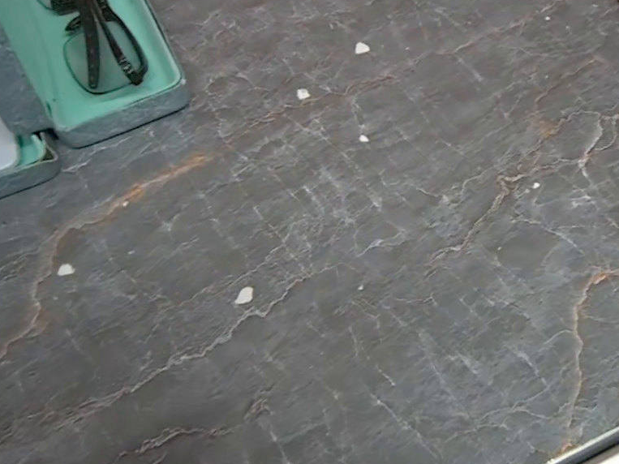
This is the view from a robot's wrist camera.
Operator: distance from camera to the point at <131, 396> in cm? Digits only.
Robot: 23.9
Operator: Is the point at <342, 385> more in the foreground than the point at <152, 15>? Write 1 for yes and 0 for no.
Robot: 1
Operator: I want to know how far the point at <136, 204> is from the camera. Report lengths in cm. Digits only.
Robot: 28.1
